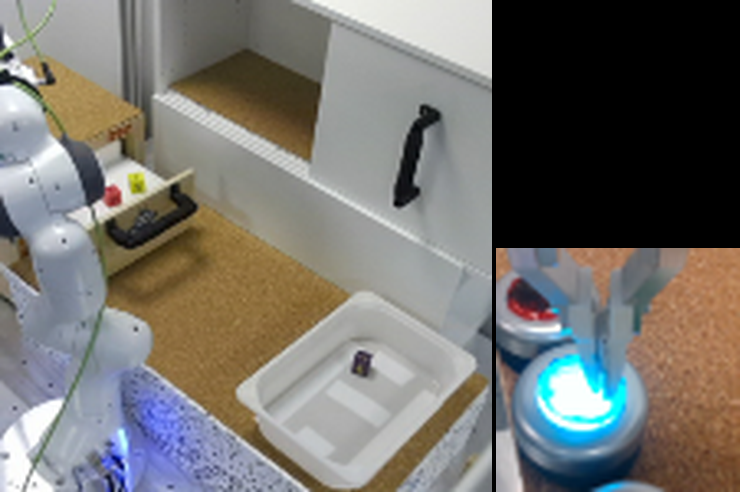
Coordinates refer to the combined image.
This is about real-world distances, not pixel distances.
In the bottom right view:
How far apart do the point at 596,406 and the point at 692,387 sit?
78mm

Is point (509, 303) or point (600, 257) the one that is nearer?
point (509, 303)

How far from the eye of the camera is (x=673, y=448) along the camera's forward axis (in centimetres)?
21.4

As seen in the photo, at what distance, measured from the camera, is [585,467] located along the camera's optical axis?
0.19 m

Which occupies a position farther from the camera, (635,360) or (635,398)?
(635,360)

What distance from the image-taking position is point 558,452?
185mm

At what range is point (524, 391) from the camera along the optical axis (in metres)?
0.19

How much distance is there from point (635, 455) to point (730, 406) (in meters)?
0.06

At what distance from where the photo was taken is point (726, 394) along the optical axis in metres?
0.24

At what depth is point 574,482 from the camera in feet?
0.66

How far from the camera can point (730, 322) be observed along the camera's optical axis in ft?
0.89

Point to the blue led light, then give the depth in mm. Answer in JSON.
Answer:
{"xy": [581, 394], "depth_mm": 183}

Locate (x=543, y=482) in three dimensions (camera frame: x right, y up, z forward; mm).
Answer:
(-38, -58, 207)

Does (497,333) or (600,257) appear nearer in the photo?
(497,333)

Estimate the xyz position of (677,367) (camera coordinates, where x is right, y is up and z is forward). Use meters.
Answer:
(0.036, 0.001, 0.246)

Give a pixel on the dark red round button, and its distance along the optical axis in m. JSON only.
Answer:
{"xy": [524, 307], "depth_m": 0.229}

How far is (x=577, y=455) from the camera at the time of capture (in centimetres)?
18.4

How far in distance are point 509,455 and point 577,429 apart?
52.2cm

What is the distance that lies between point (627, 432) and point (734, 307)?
14.2 centimetres
